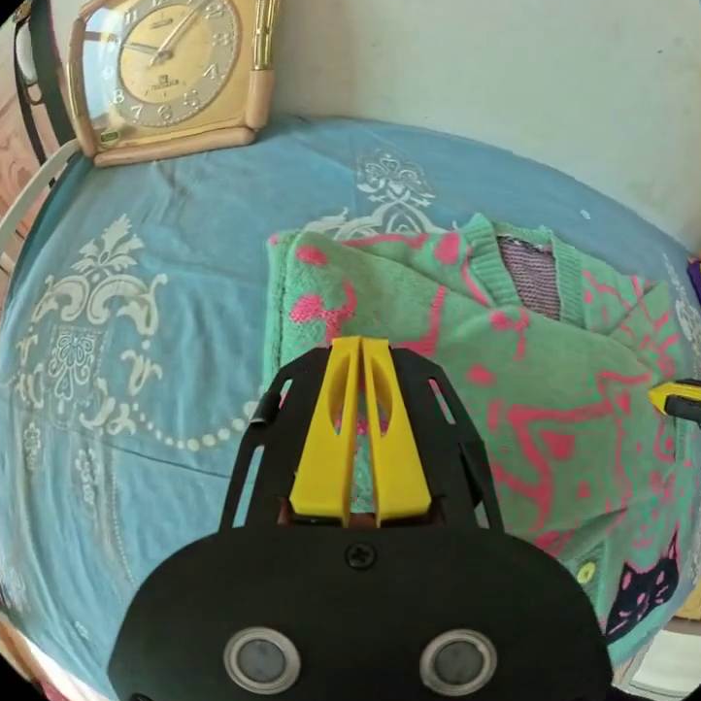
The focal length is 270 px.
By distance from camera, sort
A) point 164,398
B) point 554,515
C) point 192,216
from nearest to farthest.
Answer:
point 554,515
point 164,398
point 192,216

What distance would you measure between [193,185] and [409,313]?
1.289ft

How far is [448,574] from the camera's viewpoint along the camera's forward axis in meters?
0.042

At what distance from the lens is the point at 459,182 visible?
38.4 cm

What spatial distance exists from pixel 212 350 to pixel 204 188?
0.275 meters

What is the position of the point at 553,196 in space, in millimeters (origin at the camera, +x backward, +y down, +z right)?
(-409, -317, 414)

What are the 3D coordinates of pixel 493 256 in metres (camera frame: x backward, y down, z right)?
(-0.325, -0.127, 0.193)

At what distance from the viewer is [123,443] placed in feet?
0.732

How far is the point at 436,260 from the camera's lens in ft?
1.002

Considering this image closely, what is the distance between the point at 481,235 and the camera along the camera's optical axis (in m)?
0.317

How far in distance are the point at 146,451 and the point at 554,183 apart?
836 millimetres

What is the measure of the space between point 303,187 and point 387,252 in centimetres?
17.2

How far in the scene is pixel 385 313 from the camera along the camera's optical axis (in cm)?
26.0

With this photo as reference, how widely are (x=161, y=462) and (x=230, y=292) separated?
197mm

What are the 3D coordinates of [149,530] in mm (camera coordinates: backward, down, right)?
(-195, 183, -207)

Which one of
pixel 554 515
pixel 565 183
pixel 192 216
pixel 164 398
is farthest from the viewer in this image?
pixel 565 183

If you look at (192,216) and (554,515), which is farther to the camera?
(192,216)

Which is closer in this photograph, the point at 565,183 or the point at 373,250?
the point at 373,250

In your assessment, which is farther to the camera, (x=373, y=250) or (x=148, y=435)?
(x=373, y=250)

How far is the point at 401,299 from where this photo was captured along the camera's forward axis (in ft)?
0.878

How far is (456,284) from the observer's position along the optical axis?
0.307m

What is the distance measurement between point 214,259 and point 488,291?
34.2 cm

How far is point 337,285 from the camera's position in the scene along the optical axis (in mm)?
248
